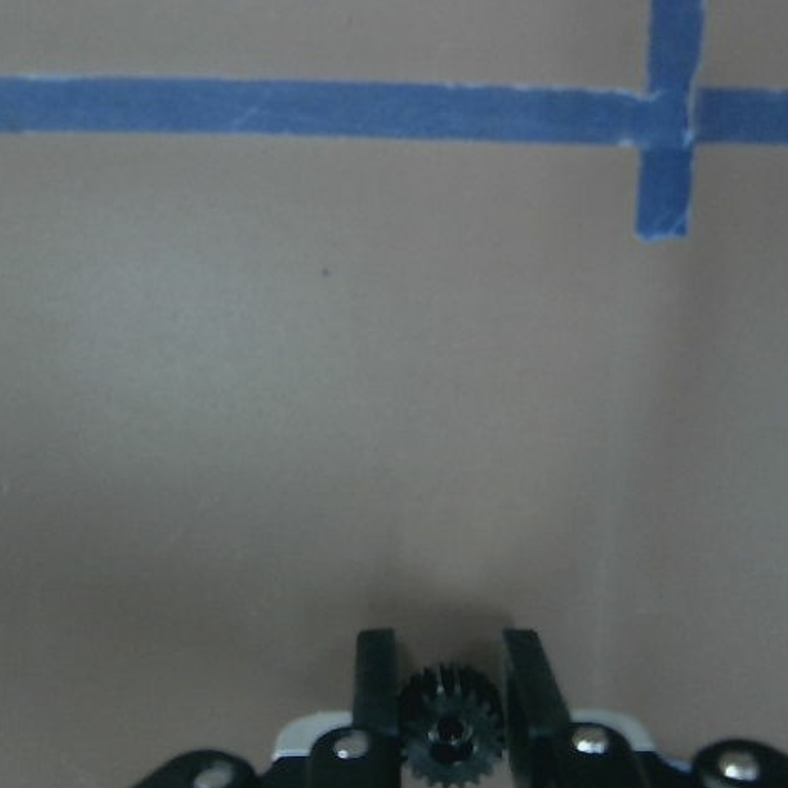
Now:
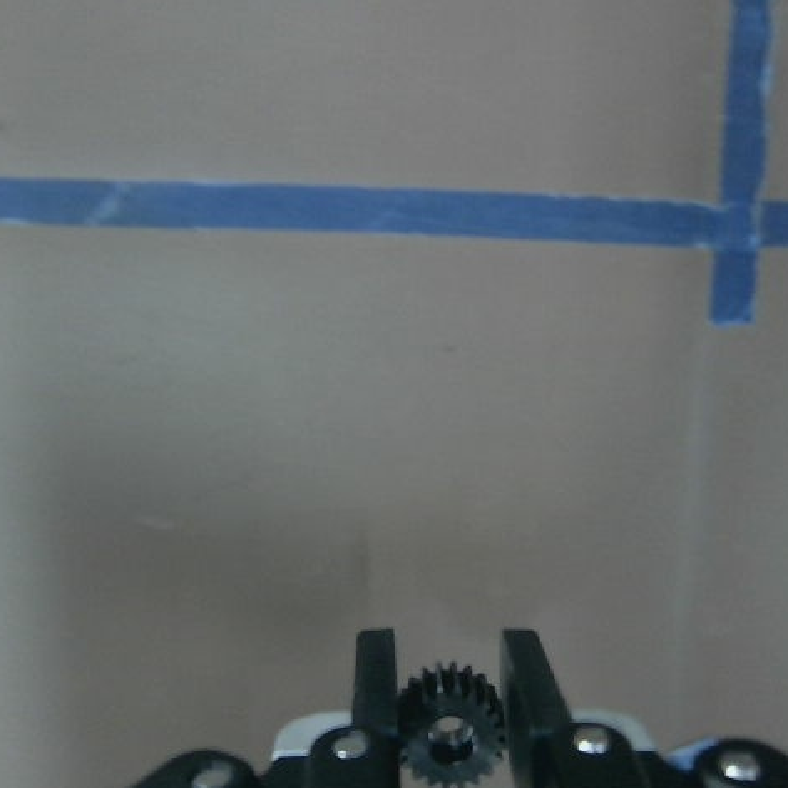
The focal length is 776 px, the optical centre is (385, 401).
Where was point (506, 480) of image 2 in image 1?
[251, 441]
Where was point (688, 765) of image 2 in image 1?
on the gripper
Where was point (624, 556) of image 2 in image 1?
[403, 541]
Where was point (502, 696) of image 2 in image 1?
on the gripper
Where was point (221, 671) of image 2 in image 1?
out of view
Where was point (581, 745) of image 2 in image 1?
on the gripper
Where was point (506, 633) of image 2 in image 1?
on the gripper
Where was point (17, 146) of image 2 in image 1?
out of view
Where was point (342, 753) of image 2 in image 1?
on the gripper
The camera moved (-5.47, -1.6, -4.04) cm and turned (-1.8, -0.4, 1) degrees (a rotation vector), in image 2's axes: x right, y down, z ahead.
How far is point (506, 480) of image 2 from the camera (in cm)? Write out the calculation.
In image 1: (251, 441)
Lens distortion: small
Without the rotation = (251, 441) rotated by (1.8, 0.4, -1) degrees = (257, 419)
Disparity in x = 257 - 506 = -249 px
Pixels from centre = 257 - 385 = -128 px
Depth = (focal length × move right - pixels from centre × move ahead) / disparity = (776 × (-5.47) - (-128) × (-4.04)) / (-249) = (-4244.72 - 517.12) / (-249) = -4761.84 / (-249) = 19.1 cm
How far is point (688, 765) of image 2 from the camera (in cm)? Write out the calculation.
In image 1: it moves with the camera, so can't triangulate
Estimated depth ≈ 11.3 cm
